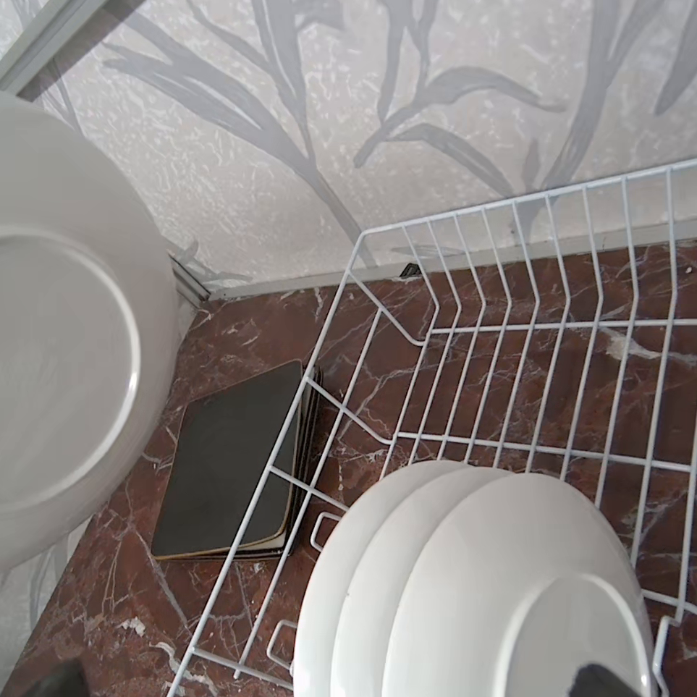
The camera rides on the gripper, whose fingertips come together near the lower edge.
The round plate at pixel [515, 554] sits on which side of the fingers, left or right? Right.
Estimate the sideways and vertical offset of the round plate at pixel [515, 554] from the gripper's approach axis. 3.6 inches right; 2.7 inches down.
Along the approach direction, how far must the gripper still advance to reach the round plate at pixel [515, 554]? ~4.2 inches.
